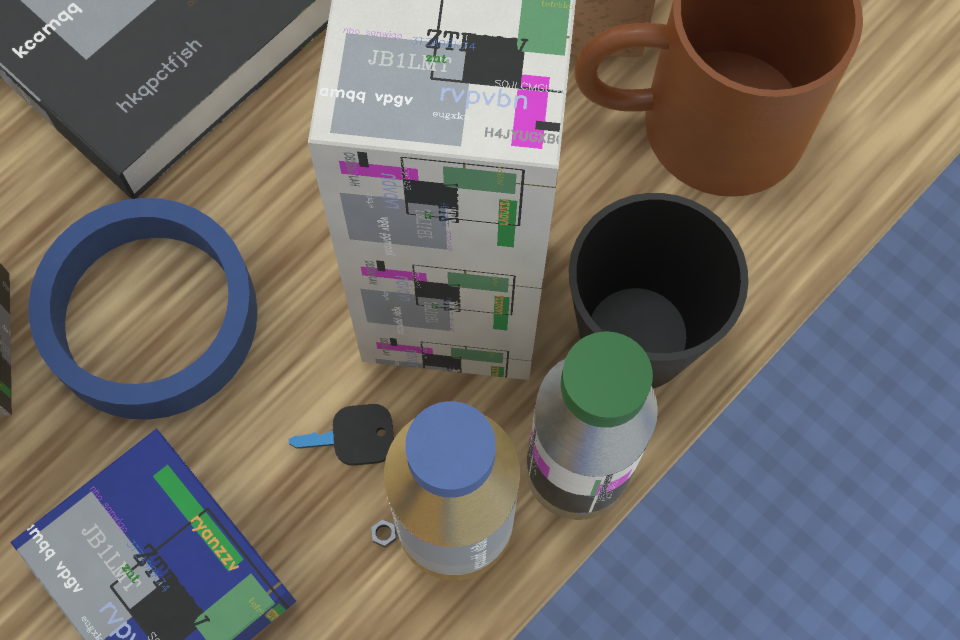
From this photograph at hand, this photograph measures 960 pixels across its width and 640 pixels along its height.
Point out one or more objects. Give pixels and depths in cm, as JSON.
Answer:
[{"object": "bottle", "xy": [591, 426], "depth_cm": 47.7}]

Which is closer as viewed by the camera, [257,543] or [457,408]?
[457,408]

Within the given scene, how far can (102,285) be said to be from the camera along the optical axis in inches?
24.52

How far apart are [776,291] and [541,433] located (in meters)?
0.17

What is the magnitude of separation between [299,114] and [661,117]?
0.553 feet

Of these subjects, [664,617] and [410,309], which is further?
[664,617]

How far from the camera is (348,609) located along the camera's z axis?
0.58 metres

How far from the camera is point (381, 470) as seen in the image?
0.60 metres

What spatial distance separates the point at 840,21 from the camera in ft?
1.91

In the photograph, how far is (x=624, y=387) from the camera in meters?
0.46

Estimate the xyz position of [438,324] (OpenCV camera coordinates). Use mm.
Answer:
(-16, 2, 551)

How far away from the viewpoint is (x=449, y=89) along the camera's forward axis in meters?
0.41

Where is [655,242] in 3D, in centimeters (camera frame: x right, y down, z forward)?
(7.3, -3.2, 58.3)

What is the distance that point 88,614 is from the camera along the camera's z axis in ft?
1.80

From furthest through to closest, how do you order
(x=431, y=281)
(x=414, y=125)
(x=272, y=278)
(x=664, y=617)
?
(x=664, y=617)
(x=272, y=278)
(x=431, y=281)
(x=414, y=125)

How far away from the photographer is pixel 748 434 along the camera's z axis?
4.379ft

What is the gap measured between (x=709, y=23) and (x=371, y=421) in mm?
236

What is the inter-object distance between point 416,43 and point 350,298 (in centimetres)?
14.1
